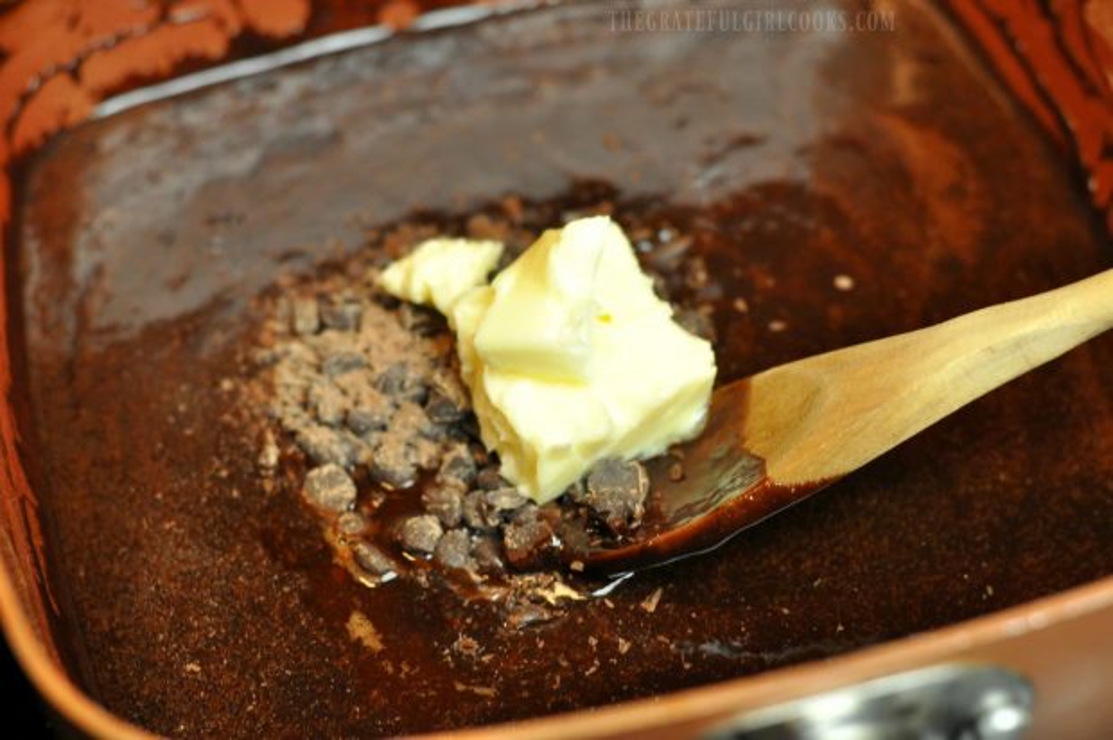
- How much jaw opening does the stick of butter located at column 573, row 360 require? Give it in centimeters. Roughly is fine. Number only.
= 5
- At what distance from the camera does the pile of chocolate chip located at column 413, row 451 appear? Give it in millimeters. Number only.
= 389
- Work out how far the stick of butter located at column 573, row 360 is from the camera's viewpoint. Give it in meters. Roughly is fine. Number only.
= 0.37
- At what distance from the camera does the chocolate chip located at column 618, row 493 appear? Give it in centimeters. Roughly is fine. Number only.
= 37
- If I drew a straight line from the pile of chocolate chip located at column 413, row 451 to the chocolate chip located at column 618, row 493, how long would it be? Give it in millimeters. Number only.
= 47
